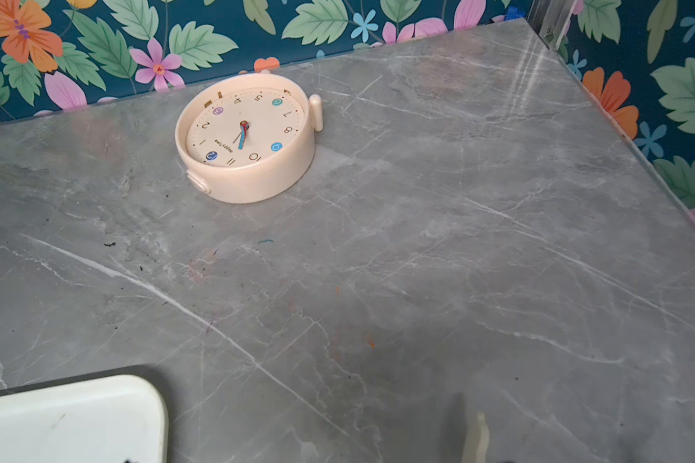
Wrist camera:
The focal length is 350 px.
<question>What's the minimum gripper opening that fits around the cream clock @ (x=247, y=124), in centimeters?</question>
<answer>13.0cm.</answer>
